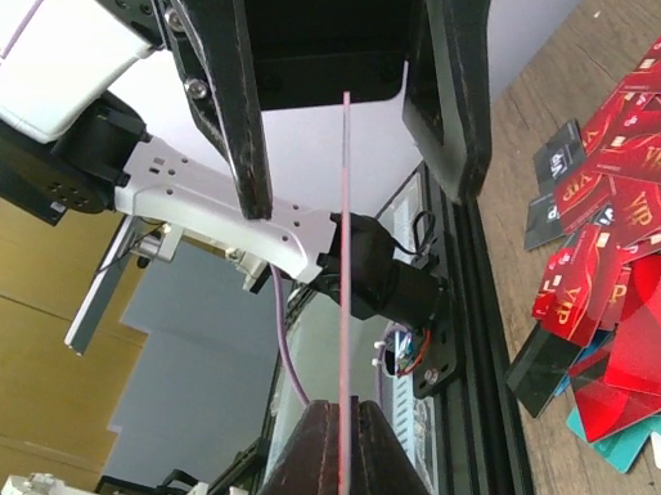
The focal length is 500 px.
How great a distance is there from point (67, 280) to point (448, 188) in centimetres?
374.2

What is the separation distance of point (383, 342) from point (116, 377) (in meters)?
3.11

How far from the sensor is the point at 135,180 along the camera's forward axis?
1.407 ft

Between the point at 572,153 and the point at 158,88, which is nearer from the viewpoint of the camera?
the point at 572,153

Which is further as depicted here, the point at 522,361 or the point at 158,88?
the point at 158,88

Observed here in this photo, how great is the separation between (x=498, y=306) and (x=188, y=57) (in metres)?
0.38

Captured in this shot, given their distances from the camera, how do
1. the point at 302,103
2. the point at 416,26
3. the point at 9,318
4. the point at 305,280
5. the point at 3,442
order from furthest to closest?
1. the point at 9,318
2. the point at 3,442
3. the point at 305,280
4. the point at 302,103
5. the point at 416,26

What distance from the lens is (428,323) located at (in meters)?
0.52

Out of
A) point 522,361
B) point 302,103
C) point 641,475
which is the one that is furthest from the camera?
point 522,361

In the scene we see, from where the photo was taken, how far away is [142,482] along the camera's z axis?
10.086 feet

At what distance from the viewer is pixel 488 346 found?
450 millimetres

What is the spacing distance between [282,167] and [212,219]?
384 mm

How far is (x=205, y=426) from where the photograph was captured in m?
3.32

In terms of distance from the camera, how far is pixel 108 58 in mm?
298

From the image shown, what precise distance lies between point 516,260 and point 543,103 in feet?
0.62

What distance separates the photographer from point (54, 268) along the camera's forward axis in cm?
338.6

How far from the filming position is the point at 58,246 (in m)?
3.45

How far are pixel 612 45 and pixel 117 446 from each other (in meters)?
3.40

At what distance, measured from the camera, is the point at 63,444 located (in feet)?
9.73

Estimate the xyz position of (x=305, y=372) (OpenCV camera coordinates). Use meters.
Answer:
(-0.043, 0.214, 0.861)

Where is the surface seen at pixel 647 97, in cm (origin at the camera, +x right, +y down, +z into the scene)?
(24.6, -11.7, 38.4)

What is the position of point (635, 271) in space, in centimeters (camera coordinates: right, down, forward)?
(19.4, 1.5, 31.4)

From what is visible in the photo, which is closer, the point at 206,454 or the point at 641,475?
the point at 641,475
